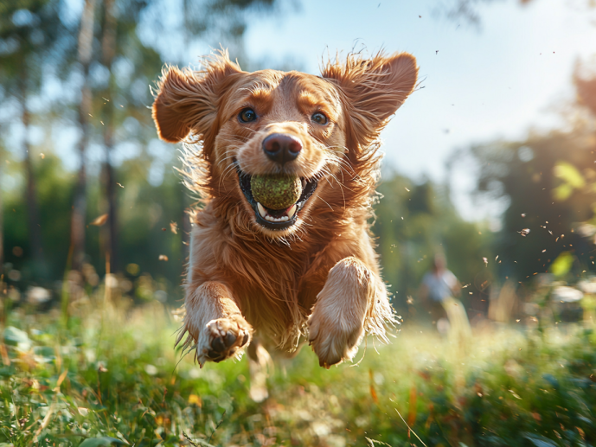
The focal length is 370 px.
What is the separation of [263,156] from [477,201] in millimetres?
4479

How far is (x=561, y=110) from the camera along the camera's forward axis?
4.18m

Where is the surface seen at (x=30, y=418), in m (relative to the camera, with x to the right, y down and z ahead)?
(-1.43, 1.05, 1.98)

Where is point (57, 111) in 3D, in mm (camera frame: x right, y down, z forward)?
(-7566, -3537, 11607)

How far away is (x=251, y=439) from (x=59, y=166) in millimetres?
28029

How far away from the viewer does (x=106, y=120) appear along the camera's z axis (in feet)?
36.4

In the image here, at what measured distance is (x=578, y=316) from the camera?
3204 mm

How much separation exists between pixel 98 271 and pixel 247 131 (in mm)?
28898

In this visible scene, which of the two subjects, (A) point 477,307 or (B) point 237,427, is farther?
(A) point 477,307

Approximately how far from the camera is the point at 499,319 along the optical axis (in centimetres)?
418

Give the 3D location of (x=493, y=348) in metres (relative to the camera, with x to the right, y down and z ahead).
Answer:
(1.90, 1.22, 3.67)

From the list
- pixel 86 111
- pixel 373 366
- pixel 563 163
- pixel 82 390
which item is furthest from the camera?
pixel 86 111

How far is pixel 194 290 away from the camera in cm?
233

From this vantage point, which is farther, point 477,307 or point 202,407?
point 477,307

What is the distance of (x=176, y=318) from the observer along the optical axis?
3011mm

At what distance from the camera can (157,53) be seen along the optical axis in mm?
10178

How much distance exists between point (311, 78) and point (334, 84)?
0.34 metres

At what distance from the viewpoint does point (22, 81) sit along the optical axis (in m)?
12.4

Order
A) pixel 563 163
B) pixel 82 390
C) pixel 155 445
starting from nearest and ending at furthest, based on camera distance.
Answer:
pixel 155 445 → pixel 82 390 → pixel 563 163

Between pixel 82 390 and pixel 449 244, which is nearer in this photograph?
pixel 82 390

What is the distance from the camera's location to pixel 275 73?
254cm

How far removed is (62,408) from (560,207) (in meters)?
4.22

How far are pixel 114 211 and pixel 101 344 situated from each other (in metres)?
9.36
